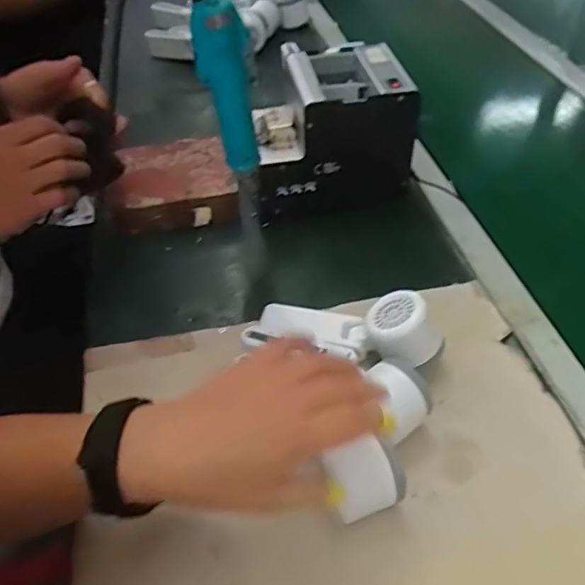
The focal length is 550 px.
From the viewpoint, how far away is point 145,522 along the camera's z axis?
397mm

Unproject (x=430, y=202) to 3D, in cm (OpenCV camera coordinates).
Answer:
(16.0, -10.4, 63.4)

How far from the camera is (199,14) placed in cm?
40.7

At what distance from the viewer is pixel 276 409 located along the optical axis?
0.298m

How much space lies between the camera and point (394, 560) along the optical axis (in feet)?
1.265

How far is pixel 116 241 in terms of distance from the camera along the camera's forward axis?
24.31 inches

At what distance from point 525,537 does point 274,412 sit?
23.6cm

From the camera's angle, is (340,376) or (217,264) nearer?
(340,376)

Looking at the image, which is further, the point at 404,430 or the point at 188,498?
the point at 404,430

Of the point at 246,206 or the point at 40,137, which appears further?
the point at 246,206

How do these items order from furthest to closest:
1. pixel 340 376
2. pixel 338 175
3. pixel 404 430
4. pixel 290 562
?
pixel 338 175 → pixel 404 430 → pixel 290 562 → pixel 340 376

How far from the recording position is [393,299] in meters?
0.483

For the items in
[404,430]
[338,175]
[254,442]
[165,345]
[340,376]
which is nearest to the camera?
[254,442]

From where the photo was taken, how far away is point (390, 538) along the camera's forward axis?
0.394m

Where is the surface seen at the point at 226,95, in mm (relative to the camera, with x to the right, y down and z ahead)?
(-58, -174, 483)

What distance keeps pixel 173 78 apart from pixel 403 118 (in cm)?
46.0

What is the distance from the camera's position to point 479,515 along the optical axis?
408 mm

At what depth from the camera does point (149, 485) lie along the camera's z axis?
0.290m

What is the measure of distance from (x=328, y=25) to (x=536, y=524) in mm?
923

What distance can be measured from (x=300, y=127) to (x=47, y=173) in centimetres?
24.6

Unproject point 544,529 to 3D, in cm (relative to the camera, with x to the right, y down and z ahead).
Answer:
(18.6, 17.4, 40.2)

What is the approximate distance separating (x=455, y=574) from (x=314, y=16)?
929 mm

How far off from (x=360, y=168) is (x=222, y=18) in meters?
0.238
